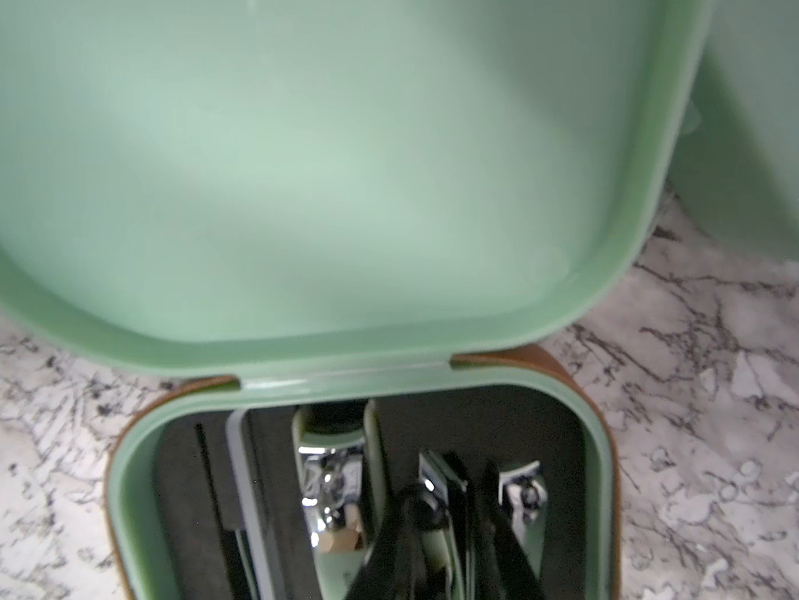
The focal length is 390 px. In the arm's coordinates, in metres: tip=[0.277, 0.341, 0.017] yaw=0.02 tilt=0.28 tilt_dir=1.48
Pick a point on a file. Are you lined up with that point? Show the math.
File: pixel (250, 502)
Spot straight below the gripper: (448, 499)
Offset right in the image: about -0.045 m
Offset up in the image: about 0.009 m
Image right, in the arm's axes = (cos(yaw), sin(yaw)) = (cos(0.02), sin(0.02)) = (1.000, 0.020)
Image up, in the arm's axes = (-sin(yaw), cos(yaw)) = (-0.020, 1.000)
Move = offset right * image right + offset up * image up = -0.045 * (1.000, 0.020) + 0.009 * (-0.020, 1.000) = (-0.045, 0.008) m
Target = tip + move = (0.277, 0.341) + (-0.045, 0.008) = (0.232, 0.349) m
Distance to move = sqrt((-0.045)^2 + 0.008^2) = 0.046 m
Lined up (within 0.02 m)? 0.046 >= 0.02, so no
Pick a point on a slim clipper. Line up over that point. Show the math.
Slim clipper: pixel (438, 476)
Spot straight below the gripper: (448, 499)
Offset right in the image: about -0.003 m
Offset up in the image: about 0.015 m
Image right, in the arm's axes = (cos(yaw), sin(yaw)) = (cos(0.02), sin(0.02)) = (1.000, 0.020)
Image up, in the arm's axes = (-sin(yaw), cos(yaw)) = (-0.020, 1.000)
Move = offset right * image right + offset up * image up = -0.003 * (1.000, 0.020) + 0.015 * (-0.020, 1.000) = (-0.003, 0.015) m
Target = tip + move = (0.277, 0.341) + (-0.003, 0.015) = (0.274, 0.356) m
Distance to move = sqrt((-0.003)^2 + 0.015^2) = 0.015 m
Already lined up (within 0.02 m)? 0.015 < 0.02, so yes
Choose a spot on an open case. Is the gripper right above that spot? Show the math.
Open case: pixel (140, 502)
Spot straight below the gripper: (448, 499)
Offset right in the image: about -0.066 m
Offset up in the image: about 0.011 m
Image right, in the arm's axes = (cos(yaw), sin(yaw)) = (cos(0.02), sin(0.02)) = (1.000, 0.020)
Image up, in the arm's axes = (-sin(yaw), cos(yaw)) = (-0.020, 1.000)
Move = offset right * image right + offset up * image up = -0.066 * (1.000, 0.020) + 0.011 * (-0.020, 1.000) = (-0.066, 0.010) m
Target = tip + move = (0.277, 0.341) + (-0.066, 0.010) = (0.211, 0.351) m
Distance to move = sqrt((-0.066)^2 + 0.010^2) = 0.067 m
Lined up (within 0.02 m)? 0.067 >= 0.02, so no
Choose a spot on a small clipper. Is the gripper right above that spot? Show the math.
Small clipper: pixel (525, 502)
Spot straight below the gripper: (448, 499)
Offset right in the image: about 0.018 m
Offset up in the image: about 0.007 m
Image right, in the arm's axes = (cos(yaw), sin(yaw)) = (cos(0.02), sin(0.02)) = (1.000, 0.020)
Image up, in the arm's axes = (-sin(yaw), cos(yaw)) = (-0.020, 1.000)
Move = offset right * image right + offset up * image up = 0.018 * (1.000, 0.020) + 0.007 * (-0.020, 1.000) = (0.018, 0.007) m
Target = tip + move = (0.277, 0.341) + (0.018, 0.007) = (0.295, 0.348) m
Distance to move = sqrt(0.018^2 + 0.007^2) = 0.019 m
Lined up (within 0.02 m)? 0.019 < 0.02, so yes
